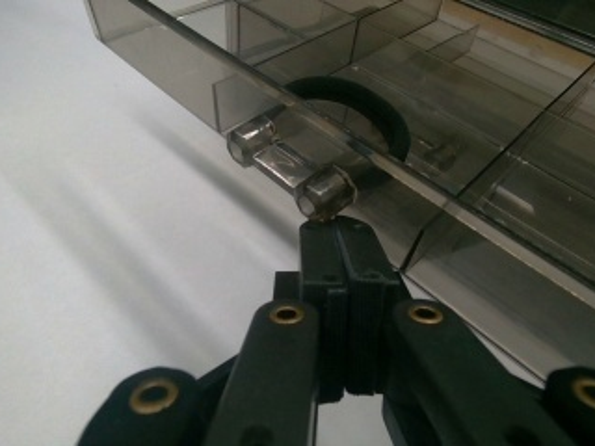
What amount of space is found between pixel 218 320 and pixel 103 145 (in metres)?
0.124

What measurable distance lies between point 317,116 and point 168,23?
61mm

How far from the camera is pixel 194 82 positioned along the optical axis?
0.122 meters

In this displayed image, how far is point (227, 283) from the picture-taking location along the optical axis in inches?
6.70

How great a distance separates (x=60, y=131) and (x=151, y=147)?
0.052 m

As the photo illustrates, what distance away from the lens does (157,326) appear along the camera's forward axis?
0.154m

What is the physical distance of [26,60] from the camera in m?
0.264

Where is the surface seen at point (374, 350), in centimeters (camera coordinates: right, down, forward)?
(1.4, 2.3, 7.2)

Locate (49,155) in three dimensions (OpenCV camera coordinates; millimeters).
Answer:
(-129, -35, 209)

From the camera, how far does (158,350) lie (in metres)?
0.148

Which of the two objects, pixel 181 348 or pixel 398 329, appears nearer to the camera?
pixel 398 329

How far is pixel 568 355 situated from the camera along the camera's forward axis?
0.068 meters

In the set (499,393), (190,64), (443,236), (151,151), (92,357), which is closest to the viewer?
(499,393)

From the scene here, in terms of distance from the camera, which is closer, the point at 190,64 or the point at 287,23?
the point at 190,64

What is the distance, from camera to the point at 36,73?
25.6 cm

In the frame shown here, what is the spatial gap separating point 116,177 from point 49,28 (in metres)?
0.176

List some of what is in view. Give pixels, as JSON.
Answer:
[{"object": "black ring", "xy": [370, 106]}]

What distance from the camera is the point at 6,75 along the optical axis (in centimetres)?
25.2
